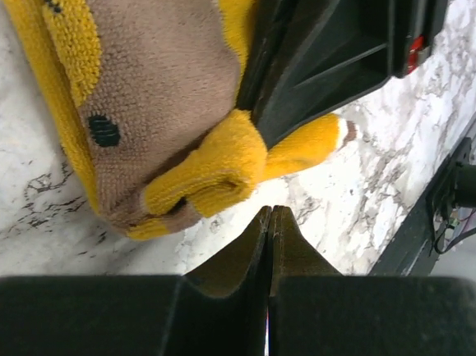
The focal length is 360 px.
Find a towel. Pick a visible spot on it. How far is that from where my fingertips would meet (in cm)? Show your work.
Where the fingertips would meet: at (272, 213), depth ≈ 14.9 cm
Towel: at (135, 35), depth ≈ 11.2 cm
Ahead = object depth - fingertip depth = 11.2 - 14.9 = -3.7 cm
Right of the fingertips ≈ -4.2 cm
Down from the fingertips ≈ -6.1 cm
Total distance = √(ahead² + right² + down²) = √((-3.7)² + (-4.2)² + (-6.1)²) = 8.3 cm
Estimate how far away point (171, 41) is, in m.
0.124
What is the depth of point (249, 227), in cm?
11.6
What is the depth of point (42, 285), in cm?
3.3
